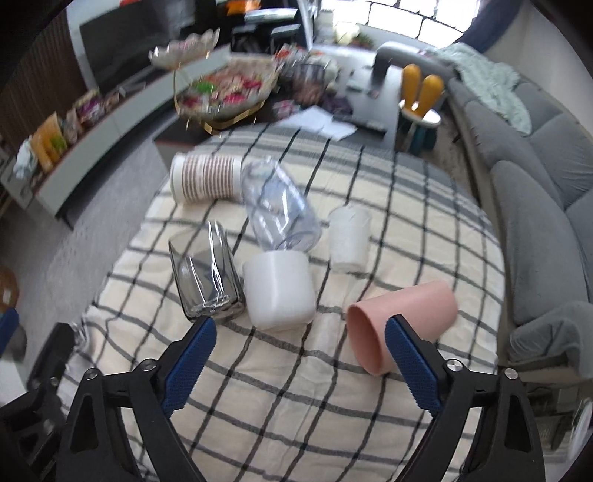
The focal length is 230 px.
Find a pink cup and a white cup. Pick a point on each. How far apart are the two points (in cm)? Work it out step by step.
Pink cup: pixel (429, 305), depth ~ 18.3 cm
White cup: pixel (277, 278), depth ~ 19.8 cm
Gap in the image plane ~ 14.1 cm
Depth gap = 19.8 - 18.3 = 1.5 cm
Straight-line distance = sqrt(gap in the image plane**2 + depth gap**2) = sqrt(14.1**2 + 1.5**2) = 14.2 cm
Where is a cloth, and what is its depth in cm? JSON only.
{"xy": [287, 405], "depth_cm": 19.3}
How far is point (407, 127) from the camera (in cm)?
103.8
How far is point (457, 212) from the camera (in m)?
0.308
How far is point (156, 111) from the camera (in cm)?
114.3
